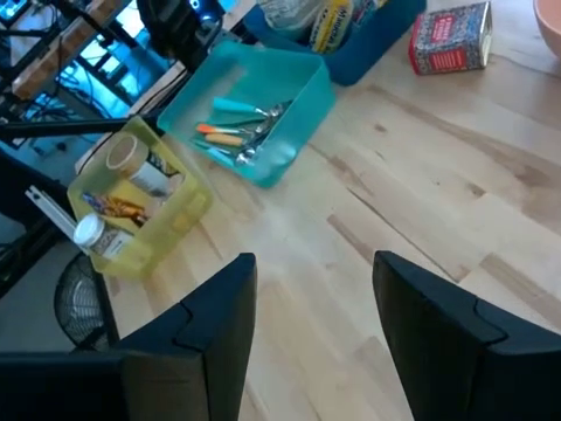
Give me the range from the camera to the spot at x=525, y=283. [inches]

12.4in.

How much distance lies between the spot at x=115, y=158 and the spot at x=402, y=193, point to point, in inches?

15.5in.

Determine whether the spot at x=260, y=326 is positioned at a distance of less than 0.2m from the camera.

Nope.

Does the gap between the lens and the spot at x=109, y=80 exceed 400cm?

Nope.

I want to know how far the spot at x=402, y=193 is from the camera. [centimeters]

41.4cm.

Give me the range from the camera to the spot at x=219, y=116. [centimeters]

65.8cm.

